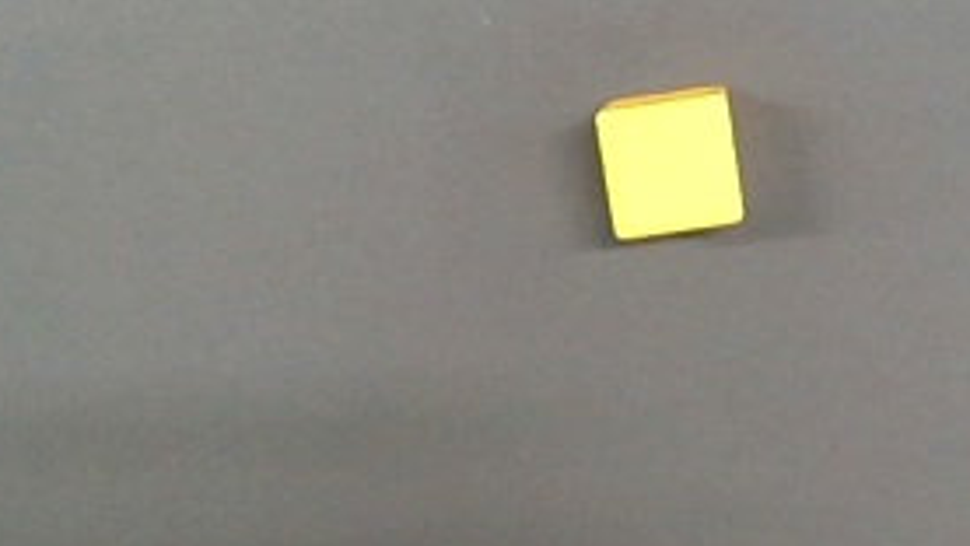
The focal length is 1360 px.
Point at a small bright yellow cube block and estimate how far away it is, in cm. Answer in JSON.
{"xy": [667, 141], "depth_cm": 51.6}
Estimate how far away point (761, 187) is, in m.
0.570
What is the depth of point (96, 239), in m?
0.586
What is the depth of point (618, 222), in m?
0.523
